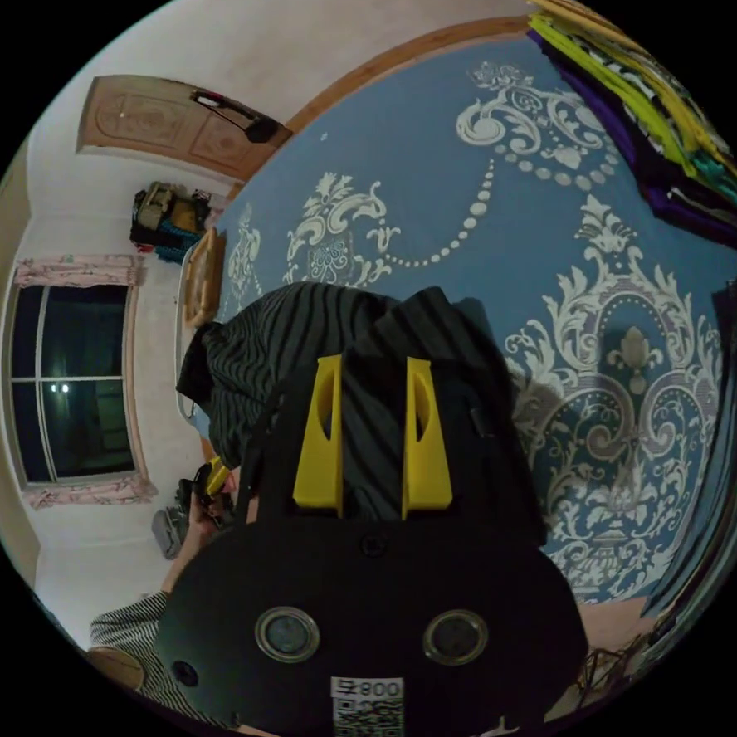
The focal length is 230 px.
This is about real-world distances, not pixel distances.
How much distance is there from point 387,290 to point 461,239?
11.8cm

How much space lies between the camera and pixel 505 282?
0.690 feet

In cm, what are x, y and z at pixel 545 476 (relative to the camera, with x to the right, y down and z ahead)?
(18.5, 11.4, 18.5)

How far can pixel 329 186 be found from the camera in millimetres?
373

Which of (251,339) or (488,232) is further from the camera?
(251,339)

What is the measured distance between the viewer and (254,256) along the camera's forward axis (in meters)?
0.564

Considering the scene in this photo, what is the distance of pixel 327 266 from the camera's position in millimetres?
380

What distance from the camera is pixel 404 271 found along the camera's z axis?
0.288 meters

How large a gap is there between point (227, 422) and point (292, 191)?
22.97 inches

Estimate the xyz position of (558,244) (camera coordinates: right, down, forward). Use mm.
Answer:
(194, -128, 170)

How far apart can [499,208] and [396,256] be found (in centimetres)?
14.7

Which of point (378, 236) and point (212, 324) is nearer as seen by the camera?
point (378, 236)

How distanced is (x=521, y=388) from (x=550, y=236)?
0.165 m

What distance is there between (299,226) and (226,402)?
455mm

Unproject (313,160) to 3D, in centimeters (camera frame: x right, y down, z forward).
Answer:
(-13.2, -48.1, 40.4)

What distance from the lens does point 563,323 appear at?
6.93 inches

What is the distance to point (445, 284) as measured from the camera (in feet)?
0.834

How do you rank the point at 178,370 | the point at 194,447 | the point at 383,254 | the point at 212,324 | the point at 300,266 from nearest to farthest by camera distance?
the point at 383,254
the point at 300,266
the point at 212,324
the point at 178,370
the point at 194,447

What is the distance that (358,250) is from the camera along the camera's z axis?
1.103ft

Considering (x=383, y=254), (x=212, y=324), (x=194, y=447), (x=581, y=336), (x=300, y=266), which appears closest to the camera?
(x=581, y=336)

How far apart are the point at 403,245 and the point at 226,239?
81.3cm

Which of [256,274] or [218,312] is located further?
[218,312]

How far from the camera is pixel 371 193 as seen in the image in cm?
31.5
